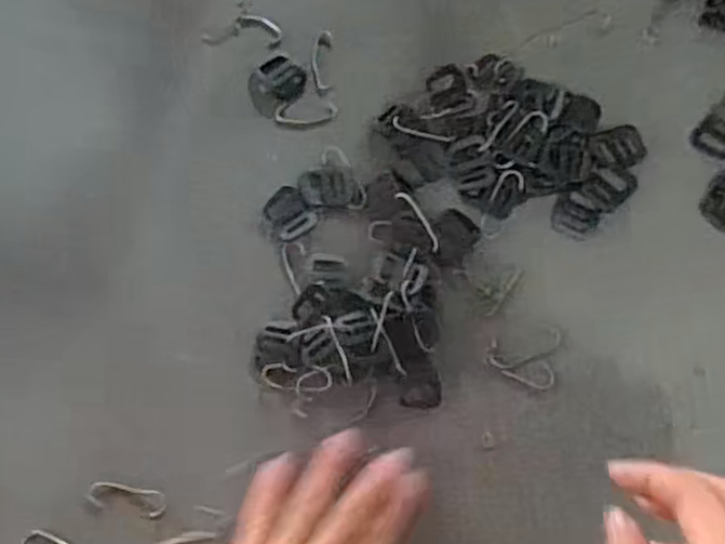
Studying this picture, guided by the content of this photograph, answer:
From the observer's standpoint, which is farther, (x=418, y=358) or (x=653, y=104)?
(x=653, y=104)

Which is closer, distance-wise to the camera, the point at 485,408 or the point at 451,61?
the point at 485,408

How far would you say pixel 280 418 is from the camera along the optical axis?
438 mm

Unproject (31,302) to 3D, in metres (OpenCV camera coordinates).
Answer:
(-0.199, 0.018, 0.451)

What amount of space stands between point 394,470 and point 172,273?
0.578 ft

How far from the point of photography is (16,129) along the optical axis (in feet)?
1.558

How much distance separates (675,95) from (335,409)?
290 millimetres

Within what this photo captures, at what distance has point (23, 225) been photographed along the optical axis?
462 mm

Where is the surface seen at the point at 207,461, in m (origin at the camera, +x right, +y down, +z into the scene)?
(-0.088, 0.108, 0.435)

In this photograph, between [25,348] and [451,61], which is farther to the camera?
[451,61]

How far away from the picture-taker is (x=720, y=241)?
478 millimetres

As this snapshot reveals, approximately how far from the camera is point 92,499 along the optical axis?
0.423m

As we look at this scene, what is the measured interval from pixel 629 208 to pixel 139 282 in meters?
0.301

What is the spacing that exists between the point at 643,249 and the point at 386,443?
0.634 ft

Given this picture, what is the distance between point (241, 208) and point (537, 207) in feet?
0.593

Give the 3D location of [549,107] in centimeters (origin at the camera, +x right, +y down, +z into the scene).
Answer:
(11.5, -10.2, 48.9)

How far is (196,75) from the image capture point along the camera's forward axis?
0.494m

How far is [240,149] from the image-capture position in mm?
484

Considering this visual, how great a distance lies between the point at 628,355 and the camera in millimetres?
462

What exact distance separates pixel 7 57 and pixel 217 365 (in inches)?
9.50

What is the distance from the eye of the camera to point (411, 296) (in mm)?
449
